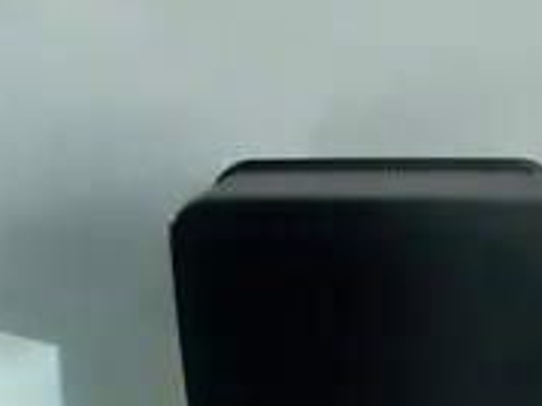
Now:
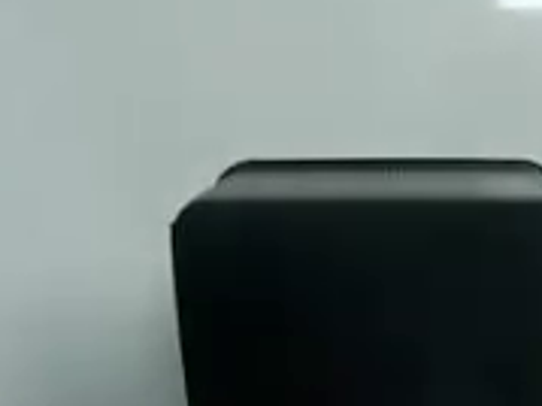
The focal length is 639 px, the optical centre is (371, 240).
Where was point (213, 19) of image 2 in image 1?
out of view
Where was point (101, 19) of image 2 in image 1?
out of view
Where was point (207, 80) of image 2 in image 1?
out of view
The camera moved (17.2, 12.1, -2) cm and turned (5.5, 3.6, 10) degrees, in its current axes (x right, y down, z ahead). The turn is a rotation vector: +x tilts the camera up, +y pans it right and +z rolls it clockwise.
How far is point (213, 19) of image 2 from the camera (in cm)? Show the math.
In image 1: out of view, so can't triangulate
Depth by eye ≈ 13.4 cm
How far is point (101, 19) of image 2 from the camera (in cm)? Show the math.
In image 1: out of view, so can't triangulate
Depth by eye ≈ 13.3 cm
